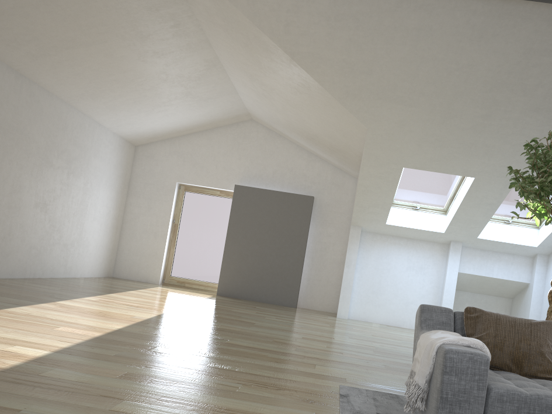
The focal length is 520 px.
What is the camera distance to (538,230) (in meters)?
8.84

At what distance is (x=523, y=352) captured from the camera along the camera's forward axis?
2626 mm

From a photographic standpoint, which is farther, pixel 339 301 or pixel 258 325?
pixel 339 301

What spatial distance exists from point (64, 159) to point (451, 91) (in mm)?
6041

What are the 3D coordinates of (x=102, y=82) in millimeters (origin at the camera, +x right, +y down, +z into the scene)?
(-2548, -1833, 8051)

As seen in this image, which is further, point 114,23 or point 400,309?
point 400,309

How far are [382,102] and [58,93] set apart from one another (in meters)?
4.87

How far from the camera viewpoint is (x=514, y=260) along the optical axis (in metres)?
9.20

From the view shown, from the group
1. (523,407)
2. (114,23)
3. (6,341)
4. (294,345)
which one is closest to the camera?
(523,407)

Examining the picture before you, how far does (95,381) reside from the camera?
2.87 meters

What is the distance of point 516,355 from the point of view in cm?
262

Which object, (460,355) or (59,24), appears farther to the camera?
(59,24)

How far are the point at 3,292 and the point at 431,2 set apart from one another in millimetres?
5515

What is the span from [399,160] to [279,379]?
15.4 ft

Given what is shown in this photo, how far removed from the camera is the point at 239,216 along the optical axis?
1046cm

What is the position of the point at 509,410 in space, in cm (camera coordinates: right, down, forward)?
(101, 88, 212)

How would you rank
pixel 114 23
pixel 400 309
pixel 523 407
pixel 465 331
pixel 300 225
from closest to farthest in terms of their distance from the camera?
pixel 523 407 → pixel 465 331 → pixel 114 23 → pixel 400 309 → pixel 300 225

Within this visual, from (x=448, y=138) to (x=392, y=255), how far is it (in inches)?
128

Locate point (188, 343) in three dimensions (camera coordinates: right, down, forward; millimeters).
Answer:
(-749, 1173, 4464)

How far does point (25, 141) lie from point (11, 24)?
6.12 feet

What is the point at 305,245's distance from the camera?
403 inches

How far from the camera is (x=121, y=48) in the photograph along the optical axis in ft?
23.7

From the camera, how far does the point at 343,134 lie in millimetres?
7919
